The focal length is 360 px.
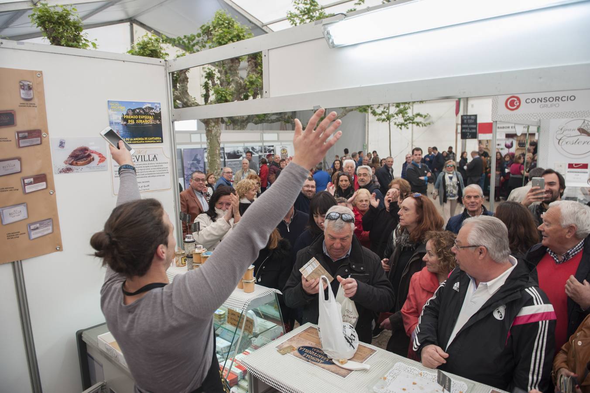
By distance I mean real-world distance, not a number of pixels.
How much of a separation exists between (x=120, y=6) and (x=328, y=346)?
9813 millimetres

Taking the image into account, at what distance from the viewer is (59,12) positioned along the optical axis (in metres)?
4.12

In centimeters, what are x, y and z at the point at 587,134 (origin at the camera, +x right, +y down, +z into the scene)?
(243, -52, 301)

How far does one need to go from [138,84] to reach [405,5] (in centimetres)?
245

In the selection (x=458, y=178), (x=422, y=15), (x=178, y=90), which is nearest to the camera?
(x=422, y=15)

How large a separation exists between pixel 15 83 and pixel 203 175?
2.66 meters

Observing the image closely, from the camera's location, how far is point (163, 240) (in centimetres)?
119

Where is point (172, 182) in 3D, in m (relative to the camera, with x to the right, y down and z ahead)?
(-1.27, -0.15, 3.74)

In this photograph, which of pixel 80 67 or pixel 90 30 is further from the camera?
pixel 90 30

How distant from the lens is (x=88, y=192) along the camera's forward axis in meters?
3.11

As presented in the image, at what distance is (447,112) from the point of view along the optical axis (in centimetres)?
1914

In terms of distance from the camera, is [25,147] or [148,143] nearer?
[25,147]

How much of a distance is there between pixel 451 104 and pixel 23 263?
19.8 m

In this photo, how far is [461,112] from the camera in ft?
61.3

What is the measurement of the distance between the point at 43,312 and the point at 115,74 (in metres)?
2.10

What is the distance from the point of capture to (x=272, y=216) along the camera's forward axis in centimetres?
106

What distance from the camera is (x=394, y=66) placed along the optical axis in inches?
101

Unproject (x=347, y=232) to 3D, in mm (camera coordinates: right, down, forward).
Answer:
(367, 252, 2529)

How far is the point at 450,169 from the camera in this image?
8.45 meters

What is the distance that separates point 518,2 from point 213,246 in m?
3.07

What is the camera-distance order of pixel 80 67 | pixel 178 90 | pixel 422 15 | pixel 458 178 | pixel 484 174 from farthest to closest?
pixel 484 174, pixel 458 178, pixel 178 90, pixel 80 67, pixel 422 15

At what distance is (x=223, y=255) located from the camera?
1054 mm

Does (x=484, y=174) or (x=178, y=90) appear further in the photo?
(x=484, y=174)
